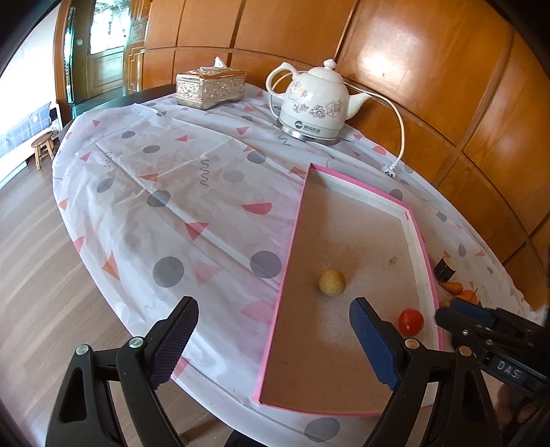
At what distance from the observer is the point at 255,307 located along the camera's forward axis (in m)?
0.18

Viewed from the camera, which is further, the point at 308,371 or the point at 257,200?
the point at 257,200

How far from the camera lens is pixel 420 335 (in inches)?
7.30

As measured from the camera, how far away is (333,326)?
0.586 ft

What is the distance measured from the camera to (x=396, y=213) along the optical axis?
312 millimetres

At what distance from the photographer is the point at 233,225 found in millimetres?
229

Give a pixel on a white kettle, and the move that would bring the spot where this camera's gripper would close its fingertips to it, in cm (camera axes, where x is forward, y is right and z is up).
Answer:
[315, 103], offset (22.8, 8.5, 31.0)

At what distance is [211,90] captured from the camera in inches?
16.46

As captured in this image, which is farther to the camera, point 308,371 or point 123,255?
point 123,255

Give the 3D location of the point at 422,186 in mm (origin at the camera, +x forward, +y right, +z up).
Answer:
(433, 383, 137)

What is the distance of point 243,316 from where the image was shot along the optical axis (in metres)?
0.17

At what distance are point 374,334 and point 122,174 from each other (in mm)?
338

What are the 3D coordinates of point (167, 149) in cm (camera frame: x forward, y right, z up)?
(30.2, -17.9, 15.3)

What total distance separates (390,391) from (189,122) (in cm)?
54.9

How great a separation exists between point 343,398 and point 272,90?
0.56m

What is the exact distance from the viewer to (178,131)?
1.137 feet

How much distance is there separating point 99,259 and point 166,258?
9.6 centimetres

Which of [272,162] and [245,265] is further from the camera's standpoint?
[272,162]

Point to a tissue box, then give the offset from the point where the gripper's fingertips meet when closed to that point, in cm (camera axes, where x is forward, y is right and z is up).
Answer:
(210,88), offset (28.0, -15.5, 41.2)
